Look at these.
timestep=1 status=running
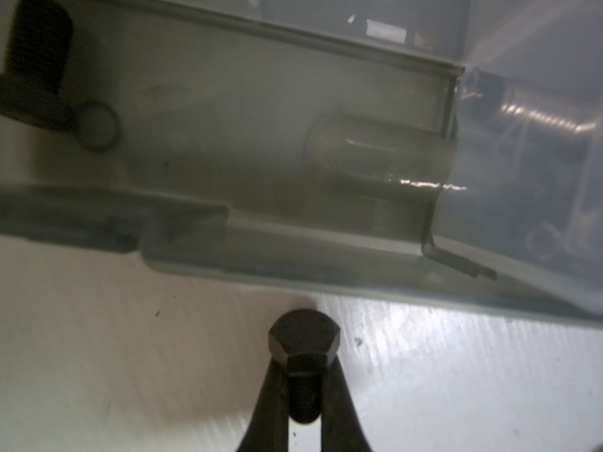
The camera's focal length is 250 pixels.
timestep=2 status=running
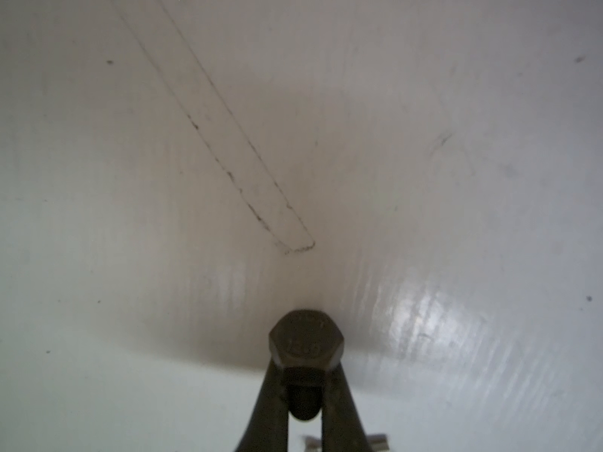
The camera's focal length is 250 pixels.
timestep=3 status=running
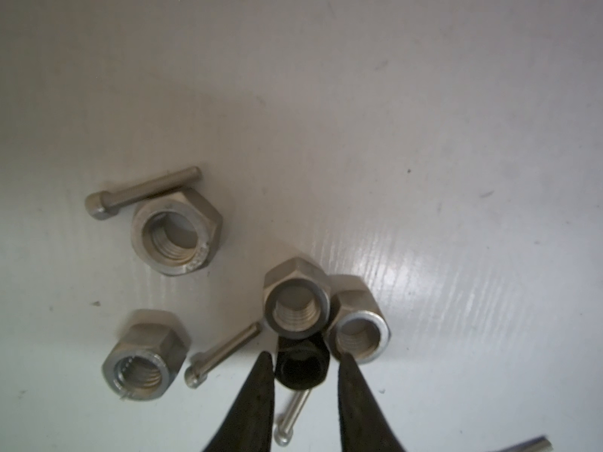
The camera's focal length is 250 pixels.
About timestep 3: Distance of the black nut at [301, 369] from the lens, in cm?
10.0 centimetres
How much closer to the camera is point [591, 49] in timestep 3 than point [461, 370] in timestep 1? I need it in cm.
2.5 centimetres
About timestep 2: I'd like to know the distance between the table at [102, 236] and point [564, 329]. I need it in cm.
16.1 centimetres
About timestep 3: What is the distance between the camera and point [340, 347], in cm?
9.7 centimetres
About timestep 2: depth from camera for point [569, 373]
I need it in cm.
8.6 centimetres
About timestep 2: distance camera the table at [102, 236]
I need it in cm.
9.0 centimetres
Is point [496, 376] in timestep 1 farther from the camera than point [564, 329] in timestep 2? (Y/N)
Y
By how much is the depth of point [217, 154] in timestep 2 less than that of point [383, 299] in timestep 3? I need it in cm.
2.2 centimetres
